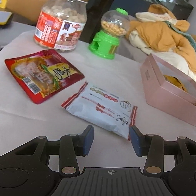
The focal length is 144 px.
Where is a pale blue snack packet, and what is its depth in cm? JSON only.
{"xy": [103, 109], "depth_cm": 19.8}
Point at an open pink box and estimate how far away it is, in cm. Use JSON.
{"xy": [176, 90], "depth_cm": 28.5}
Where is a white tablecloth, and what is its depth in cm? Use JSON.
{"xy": [14, 120], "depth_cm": 13.6}
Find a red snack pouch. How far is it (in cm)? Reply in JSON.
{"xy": [41, 74], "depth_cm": 20.2}
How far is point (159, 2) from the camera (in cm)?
148.3
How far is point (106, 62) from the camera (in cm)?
38.4
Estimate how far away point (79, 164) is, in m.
0.14
